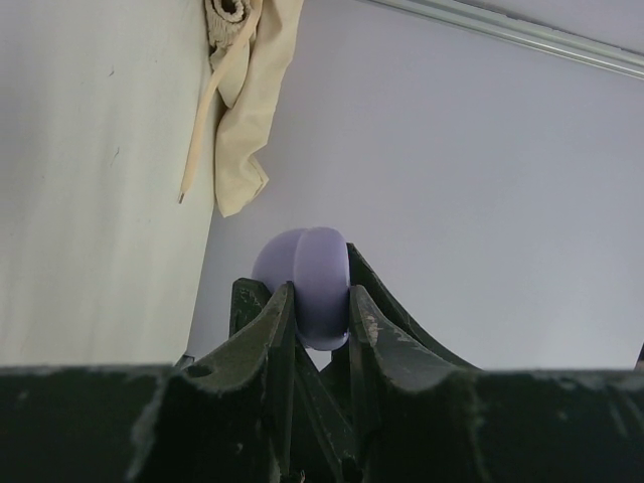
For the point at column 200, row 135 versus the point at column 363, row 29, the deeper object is the point at column 363, row 29.
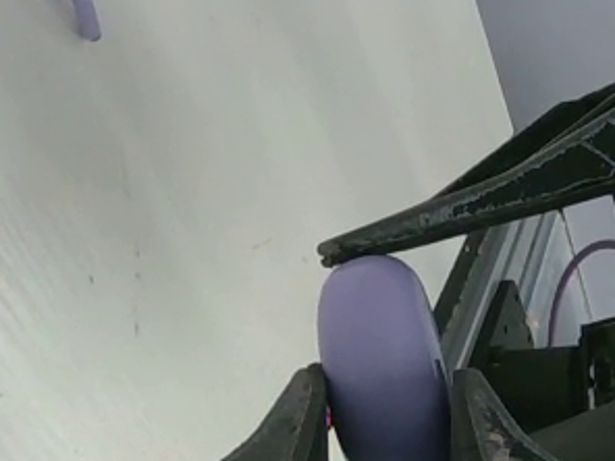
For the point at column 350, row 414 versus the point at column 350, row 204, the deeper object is the point at column 350, row 204.
